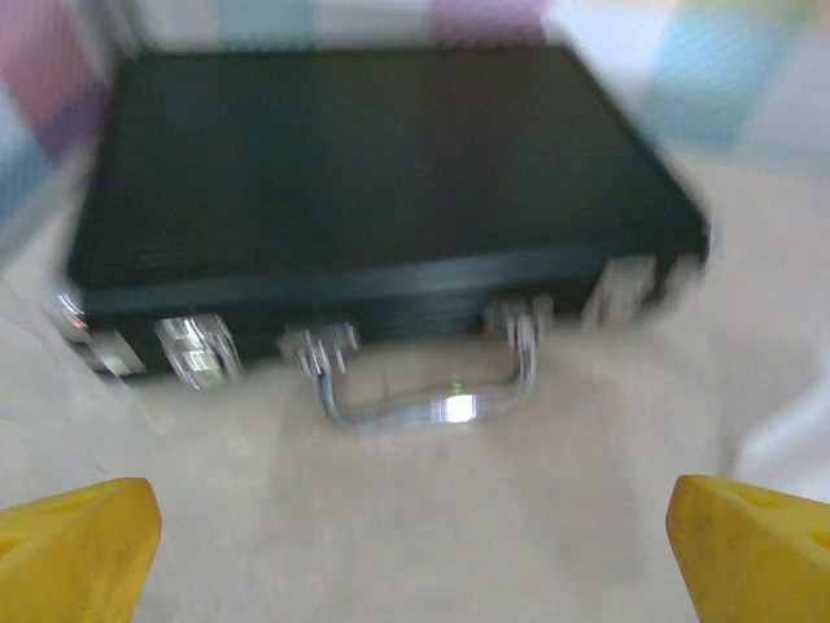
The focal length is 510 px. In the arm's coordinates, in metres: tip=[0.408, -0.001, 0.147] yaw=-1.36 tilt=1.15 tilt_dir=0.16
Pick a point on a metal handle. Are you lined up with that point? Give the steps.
Metal handle: pixel (431, 412)
Where the gripper would land if lowered vertically: (379, 622)
Gap right in the picture ≈ 0.022 m
Gap up in the picture ≈ 0.083 m
Picture right, in the arm's axes = (cos(yaw), sin(yaw)) = (cos(-1.36), sin(-1.36)) = (0.209, -0.978)
Picture up, in the arm's axes = (-sin(yaw), cos(yaw)) = (0.978, 0.209)
Move = gap right * picture right + gap up * picture up = 0.022 * (0.209, -0.978) + 0.083 * (0.978, 0.209) = (0.086, -0.004) m
New position = tip + move = (0.408, -0.001) + (0.086, -0.004) = (0.494, -0.005) m
Distance to move = sqrt(0.086^2 + (-0.004)^2) = 0.086 m
Lined up (within 0.02 m)? 0.086 >= 0.02, so no
